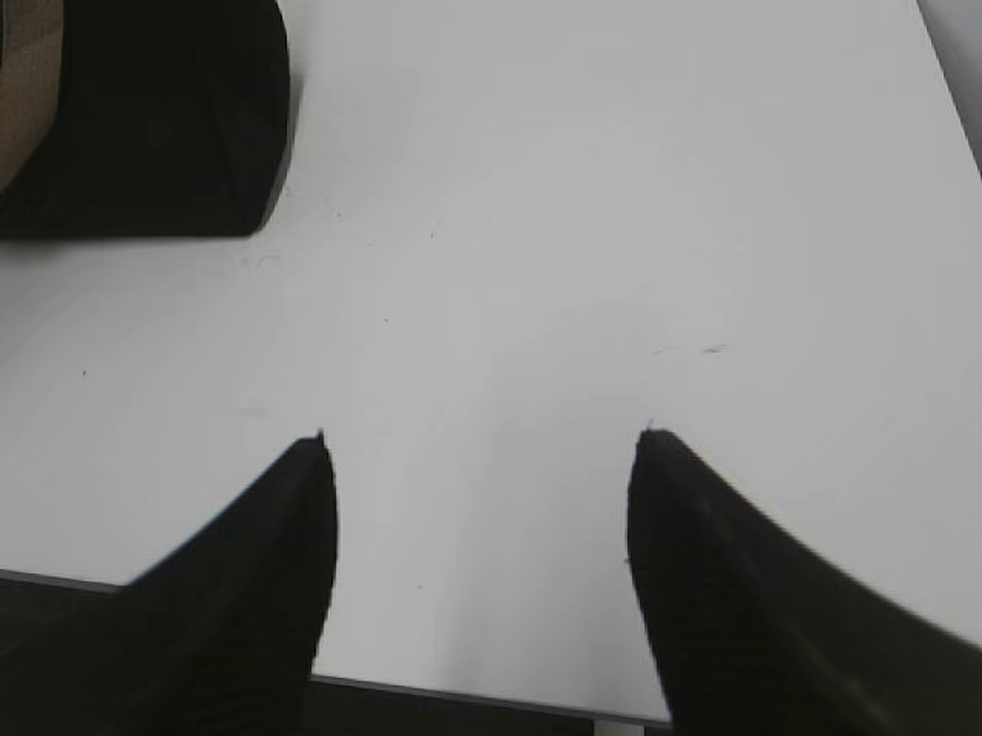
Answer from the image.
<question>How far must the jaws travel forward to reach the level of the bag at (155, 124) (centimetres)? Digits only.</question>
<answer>28.2</answer>
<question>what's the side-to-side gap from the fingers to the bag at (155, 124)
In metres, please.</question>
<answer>left: 0.155</answer>
